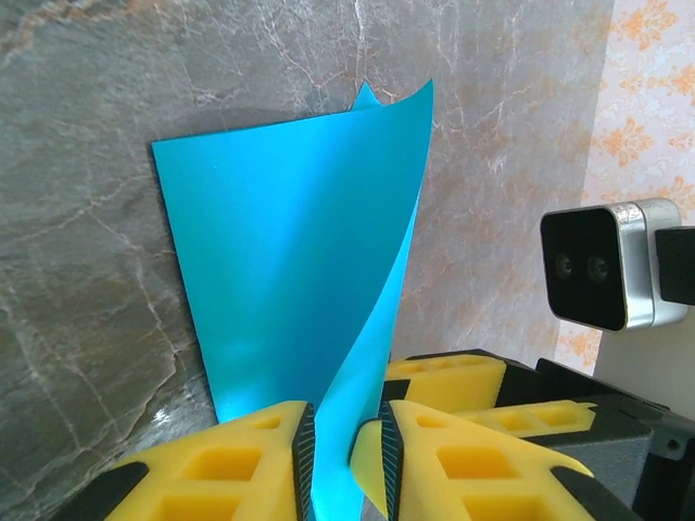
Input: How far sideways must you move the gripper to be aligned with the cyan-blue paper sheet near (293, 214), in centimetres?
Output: Left 1.4 cm
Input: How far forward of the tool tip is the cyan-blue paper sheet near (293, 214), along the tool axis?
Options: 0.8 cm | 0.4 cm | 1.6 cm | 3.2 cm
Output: 3.2 cm
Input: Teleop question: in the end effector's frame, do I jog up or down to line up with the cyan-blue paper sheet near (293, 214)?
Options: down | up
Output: up
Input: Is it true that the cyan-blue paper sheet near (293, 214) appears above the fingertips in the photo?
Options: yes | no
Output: yes
